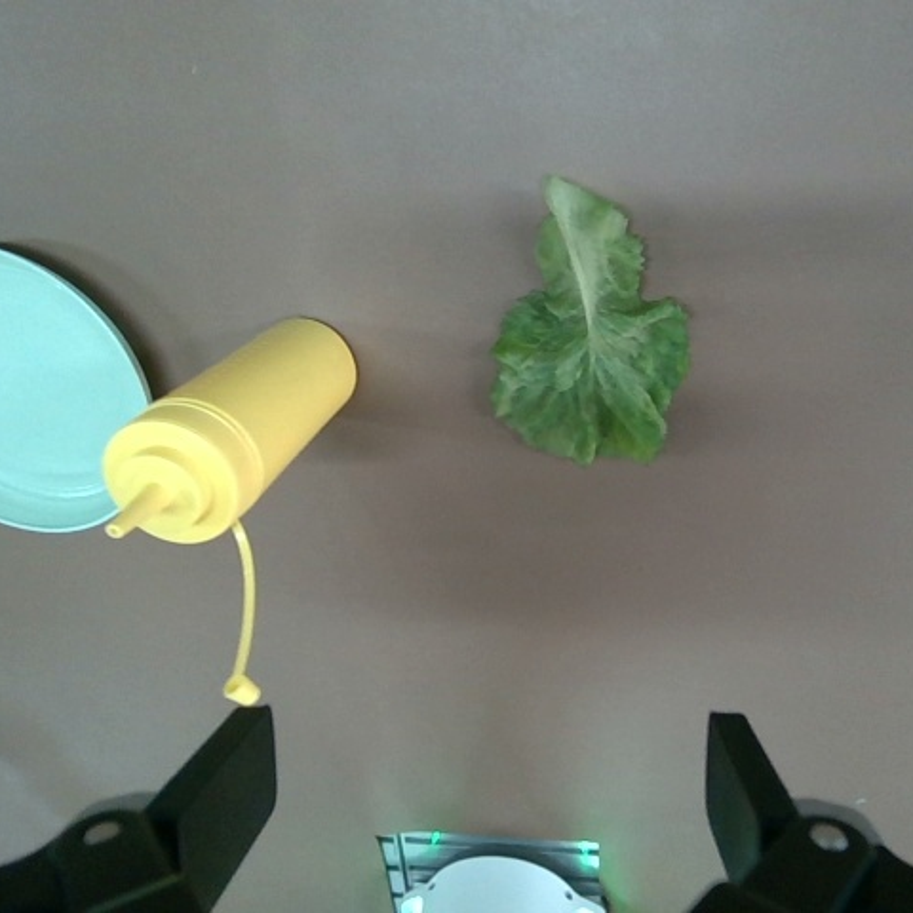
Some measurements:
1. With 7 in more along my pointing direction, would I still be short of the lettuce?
yep
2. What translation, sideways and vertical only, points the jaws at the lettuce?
right by 1.6 in and up by 3.5 in
